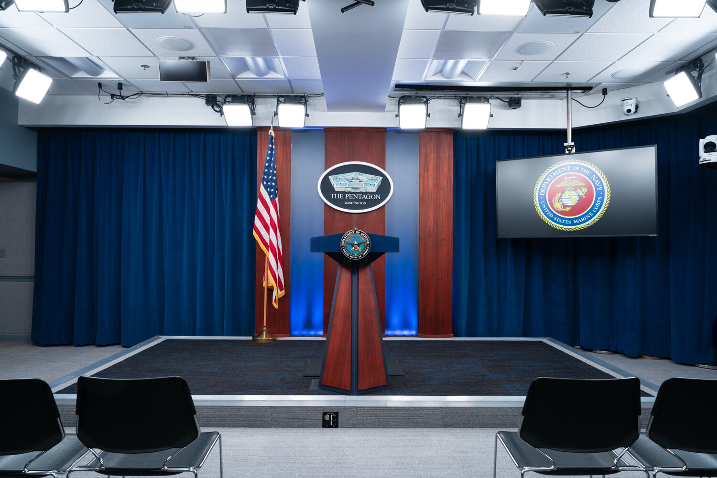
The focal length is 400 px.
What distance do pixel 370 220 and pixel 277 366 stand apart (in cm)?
233

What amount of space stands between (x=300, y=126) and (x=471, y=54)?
216cm

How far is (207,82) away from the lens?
14.9 ft

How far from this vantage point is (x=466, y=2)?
110 inches

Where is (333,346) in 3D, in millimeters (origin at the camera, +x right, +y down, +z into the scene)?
(-178, 780, 2863)

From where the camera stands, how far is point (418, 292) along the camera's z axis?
5.24 metres

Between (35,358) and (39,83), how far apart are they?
310 centimetres

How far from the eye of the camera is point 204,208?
5.31 metres

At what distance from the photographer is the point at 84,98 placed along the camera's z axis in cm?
512

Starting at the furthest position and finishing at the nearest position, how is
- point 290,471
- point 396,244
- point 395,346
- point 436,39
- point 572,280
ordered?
point 572,280 → point 395,346 → point 436,39 → point 396,244 → point 290,471

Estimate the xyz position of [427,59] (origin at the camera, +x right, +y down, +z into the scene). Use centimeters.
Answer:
(69, -182, 402)

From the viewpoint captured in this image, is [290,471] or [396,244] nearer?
[290,471]

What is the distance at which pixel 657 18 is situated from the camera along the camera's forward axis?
321 cm

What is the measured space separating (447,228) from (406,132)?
4.62 ft

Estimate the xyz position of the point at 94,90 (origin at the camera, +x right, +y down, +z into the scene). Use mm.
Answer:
(-3281, -1850, 4934)

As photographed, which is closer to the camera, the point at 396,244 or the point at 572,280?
the point at 396,244

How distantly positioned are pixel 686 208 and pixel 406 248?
327 cm

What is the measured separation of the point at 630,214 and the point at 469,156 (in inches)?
78.7

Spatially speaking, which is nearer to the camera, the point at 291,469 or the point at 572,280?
the point at 291,469

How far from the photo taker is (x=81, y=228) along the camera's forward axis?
525 cm

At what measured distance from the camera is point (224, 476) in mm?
2180

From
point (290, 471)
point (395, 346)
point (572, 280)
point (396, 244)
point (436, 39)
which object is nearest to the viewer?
point (290, 471)

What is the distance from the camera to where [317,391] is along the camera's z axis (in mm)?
2926
